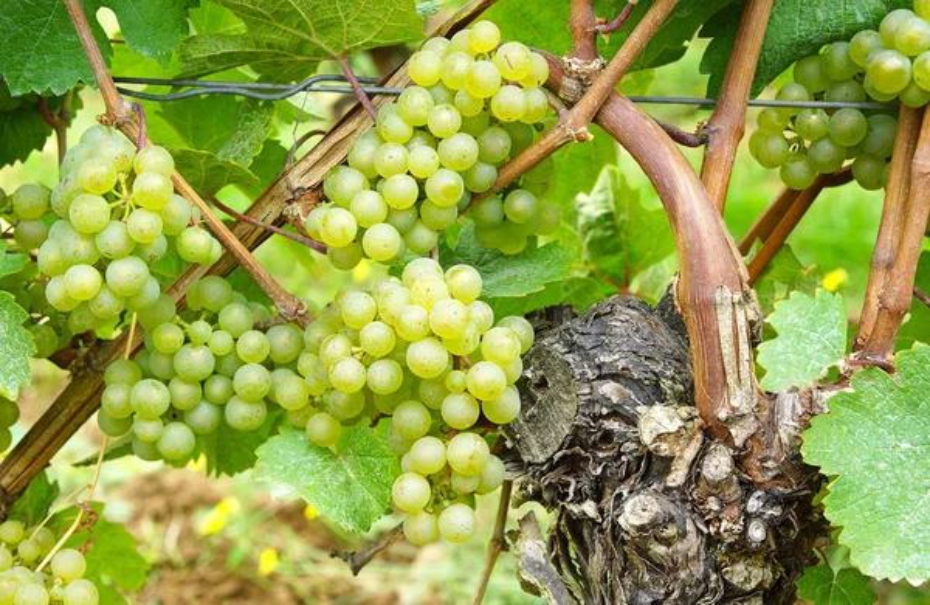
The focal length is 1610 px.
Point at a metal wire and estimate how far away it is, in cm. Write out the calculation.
Location: (312, 86)
Edge pixels: (113, 79), (895, 104)
Size in the image = √((895 - 113)² + (104 - 79)²) = 782 px
True size ≈ 31.9 cm
Depth = focal length · true size / size in the image = 1610 · 31.9 / 782 = 65.7 cm
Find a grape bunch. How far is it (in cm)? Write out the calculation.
Location: (419, 385)
Edge pixels: (388, 280), (462, 540)
Size in the image = √((462 - 388)² + (540 - 280)²) = 270 px
True size ≈ 9.7 cm
Depth = focal length · true size / size in the image = 1610 · 9.7 / 270 = 57.8 cm
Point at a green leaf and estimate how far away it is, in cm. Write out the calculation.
Location: (334, 473)
Edge pixels: (259, 456), (389, 487)
Size in the image = √((389 - 259)² + (487 - 456)²) = 134 px
True size ≈ 4.9 cm
Depth = focal length · true size / size in the image = 1610 · 4.9 / 134 = 58.9 cm
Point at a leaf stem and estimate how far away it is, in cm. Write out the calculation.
Location: (358, 89)
Edge pixels: (341, 59), (375, 118)
Size in the image = √((375 - 341)² + (118 - 59)²) = 68 px
True size ≈ 2.6 cm
Depth = focal length · true size / size in the image = 1610 · 2.6 / 68 = 61.6 cm
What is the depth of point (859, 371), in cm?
56.7
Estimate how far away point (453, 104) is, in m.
0.593
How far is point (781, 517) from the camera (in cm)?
56.9
